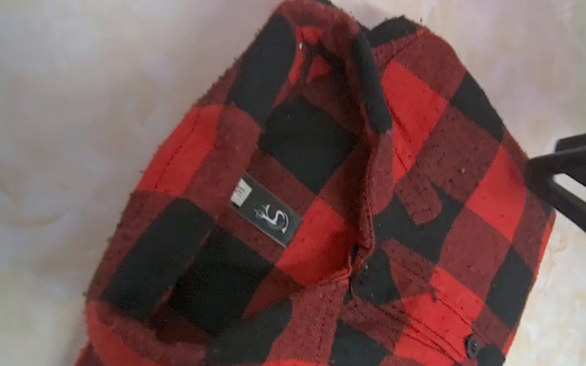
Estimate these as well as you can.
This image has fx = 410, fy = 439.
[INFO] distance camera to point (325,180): 8.2 in
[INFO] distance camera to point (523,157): 9.5 in
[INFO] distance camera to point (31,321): 6.9 in
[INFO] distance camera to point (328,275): 7.8 in
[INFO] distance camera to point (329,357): 7.3 in
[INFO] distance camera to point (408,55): 8.9 in
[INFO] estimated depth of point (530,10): 13.4 in
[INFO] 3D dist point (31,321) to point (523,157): 10.4 in
